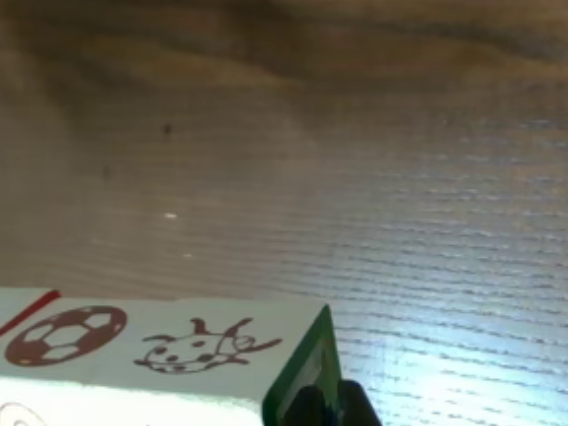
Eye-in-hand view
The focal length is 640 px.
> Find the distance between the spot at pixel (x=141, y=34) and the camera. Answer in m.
Around 0.261 meters.
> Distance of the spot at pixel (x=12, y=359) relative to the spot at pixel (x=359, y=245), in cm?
~13.6 centimeters
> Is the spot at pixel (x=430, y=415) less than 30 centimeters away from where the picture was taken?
yes
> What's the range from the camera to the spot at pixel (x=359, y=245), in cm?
22.6 centimeters.
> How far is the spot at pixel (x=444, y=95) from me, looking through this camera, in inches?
Around 8.1 inches.
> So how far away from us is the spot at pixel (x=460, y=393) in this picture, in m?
I'd say 0.215 meters.
